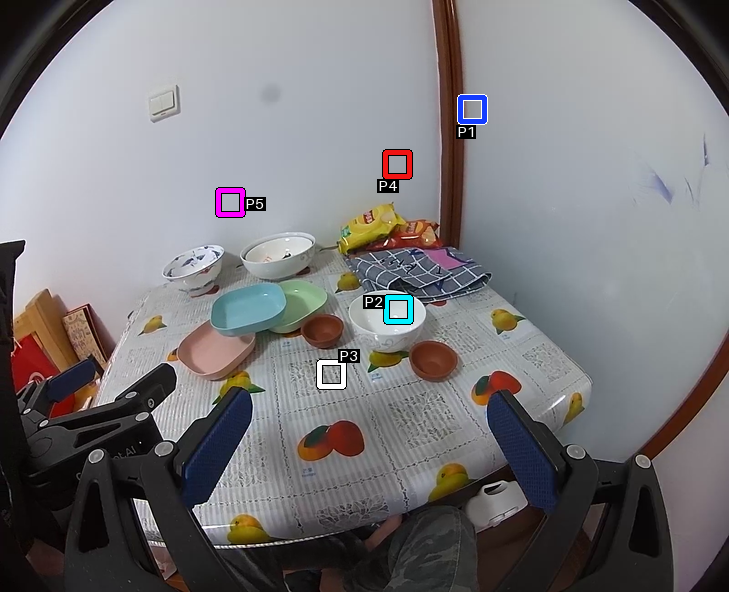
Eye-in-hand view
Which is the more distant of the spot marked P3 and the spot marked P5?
spot marked P5
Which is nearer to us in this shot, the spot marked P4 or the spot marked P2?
spot marked P2
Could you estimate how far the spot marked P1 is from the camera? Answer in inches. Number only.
23.9
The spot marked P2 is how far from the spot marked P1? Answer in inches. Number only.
24.8
